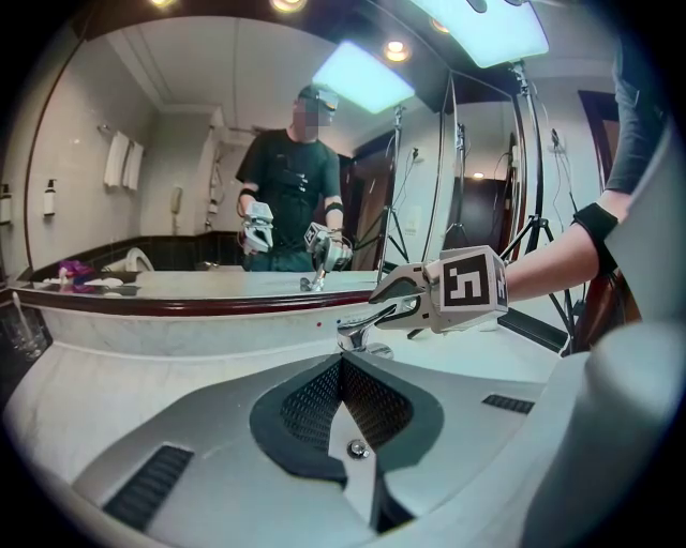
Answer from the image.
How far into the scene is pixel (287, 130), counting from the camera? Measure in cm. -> 68.0 centimeters
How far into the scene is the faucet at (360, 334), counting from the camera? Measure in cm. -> 27.4 centimeters
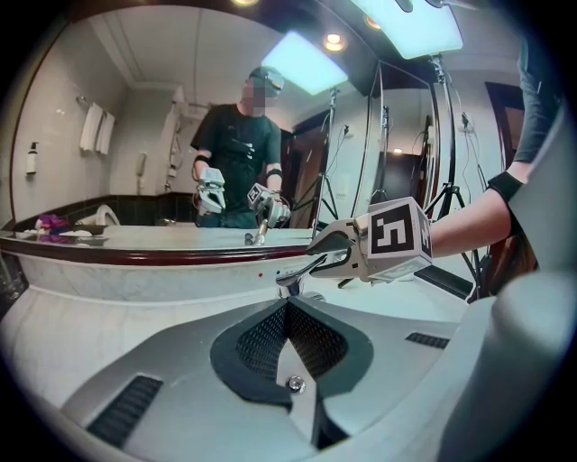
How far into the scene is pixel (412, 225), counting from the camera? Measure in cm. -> 10.6 centimeters
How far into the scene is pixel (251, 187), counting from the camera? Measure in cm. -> 83.0 centimeters
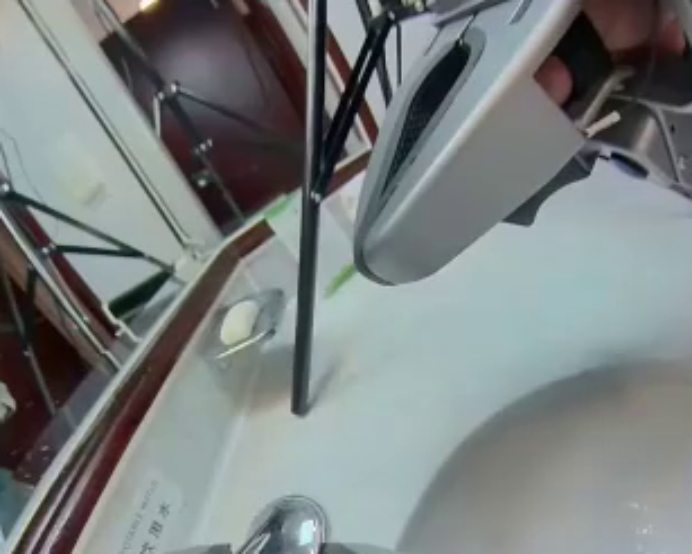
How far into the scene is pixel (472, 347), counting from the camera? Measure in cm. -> 30.5 centimeters
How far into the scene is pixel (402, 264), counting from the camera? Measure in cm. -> 11.1 centimeters
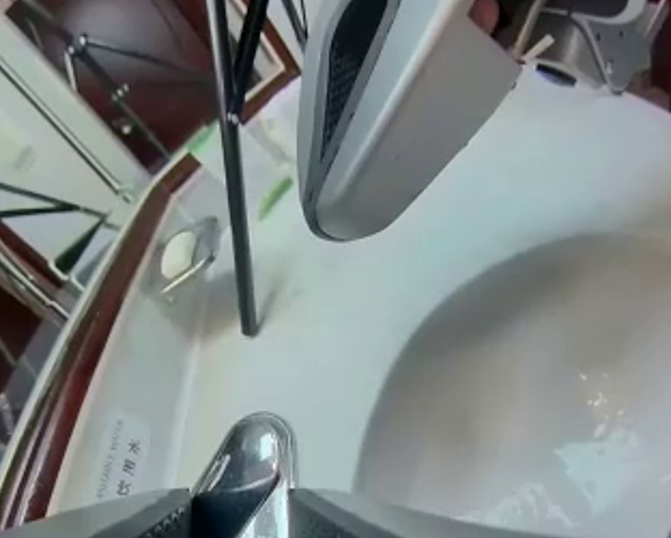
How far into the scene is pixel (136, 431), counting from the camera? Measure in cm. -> 20.4 centimeters
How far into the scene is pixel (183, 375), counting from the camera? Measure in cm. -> 28.8 centimeters
